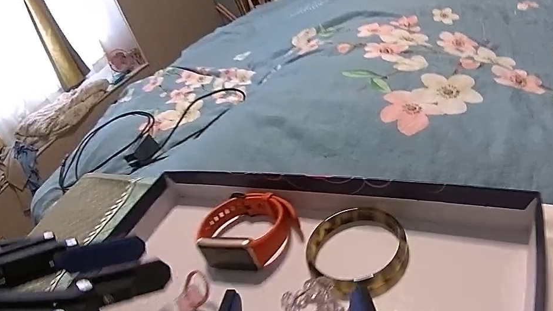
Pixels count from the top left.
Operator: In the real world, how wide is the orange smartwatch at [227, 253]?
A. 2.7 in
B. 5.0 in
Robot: A.
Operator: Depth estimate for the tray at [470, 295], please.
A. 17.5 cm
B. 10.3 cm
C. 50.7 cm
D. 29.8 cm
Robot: A.
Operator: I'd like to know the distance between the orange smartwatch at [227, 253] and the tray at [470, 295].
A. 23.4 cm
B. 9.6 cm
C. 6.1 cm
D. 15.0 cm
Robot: D.
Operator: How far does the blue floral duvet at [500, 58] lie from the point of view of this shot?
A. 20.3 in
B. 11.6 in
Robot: A.
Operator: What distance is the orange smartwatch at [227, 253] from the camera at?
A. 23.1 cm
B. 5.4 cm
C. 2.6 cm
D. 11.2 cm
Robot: A.
